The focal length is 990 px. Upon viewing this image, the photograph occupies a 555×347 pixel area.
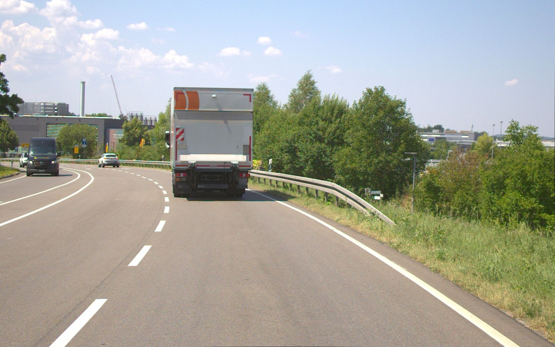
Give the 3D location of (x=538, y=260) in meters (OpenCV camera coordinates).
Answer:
(3.87, 1.33, 14.60)

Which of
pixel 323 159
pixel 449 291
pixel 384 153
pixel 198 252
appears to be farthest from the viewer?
pixel 323 159

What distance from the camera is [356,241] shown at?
18.2m

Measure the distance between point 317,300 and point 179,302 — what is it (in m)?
1.48

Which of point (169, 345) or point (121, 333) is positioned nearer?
point (169, 345)

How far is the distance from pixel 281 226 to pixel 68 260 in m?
7.88

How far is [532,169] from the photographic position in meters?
40.4

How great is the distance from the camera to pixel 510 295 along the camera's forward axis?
35.3ft

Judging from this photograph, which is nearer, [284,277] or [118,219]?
[284,277]

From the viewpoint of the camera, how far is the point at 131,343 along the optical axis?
819 cm

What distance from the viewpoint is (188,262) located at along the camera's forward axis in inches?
561

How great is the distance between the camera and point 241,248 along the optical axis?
16.5 m

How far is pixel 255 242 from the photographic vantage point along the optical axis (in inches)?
692

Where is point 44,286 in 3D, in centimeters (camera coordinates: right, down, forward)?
(-269, 135, 1154)

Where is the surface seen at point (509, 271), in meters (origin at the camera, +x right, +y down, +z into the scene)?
(3.02, 1.30, 12.82)

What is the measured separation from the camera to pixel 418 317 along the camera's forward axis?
9467 millimetres

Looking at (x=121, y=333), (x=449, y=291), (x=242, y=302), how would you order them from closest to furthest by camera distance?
(x=121, y=333) → (x=242, y=302) → (x=449, y=291)

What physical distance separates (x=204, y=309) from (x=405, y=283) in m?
3.15

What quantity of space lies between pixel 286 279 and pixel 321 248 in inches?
171

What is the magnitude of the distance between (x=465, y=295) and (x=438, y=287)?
27.2 inches

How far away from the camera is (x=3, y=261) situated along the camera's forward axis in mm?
14100

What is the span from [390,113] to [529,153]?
2234 cm

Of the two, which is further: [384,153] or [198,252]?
[384,153]
